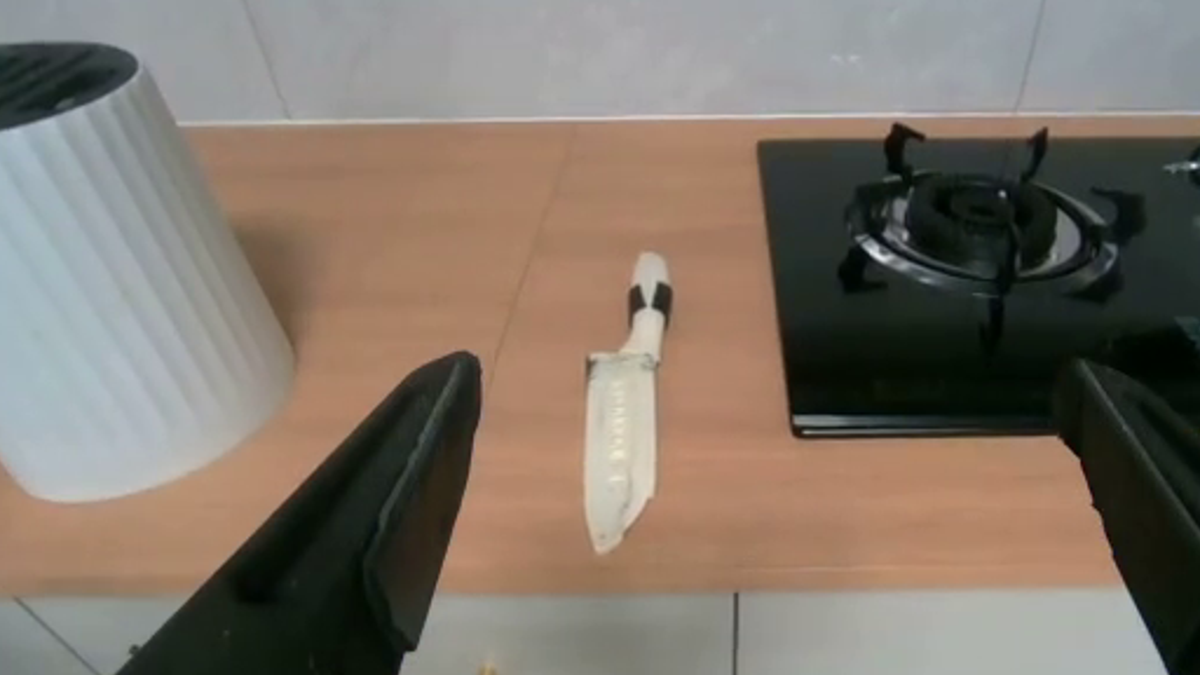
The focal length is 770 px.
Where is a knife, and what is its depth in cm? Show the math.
Pixel: (622, 432)
Edges: (586, 399), (658, 405)
Apparent span = sqrt((658 - 586)^2 + (405 - 399)^2) = 72 px
Physical span ≈ 4.4 cm
Depth = focal length * physical span / apparent span = 770 * 4.4 / 72 = 47.1 cm
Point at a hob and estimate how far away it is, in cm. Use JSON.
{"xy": [1095, 280], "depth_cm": 56.9}
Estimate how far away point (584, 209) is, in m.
0.661
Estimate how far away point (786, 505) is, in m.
0.418
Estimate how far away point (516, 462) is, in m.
0.442
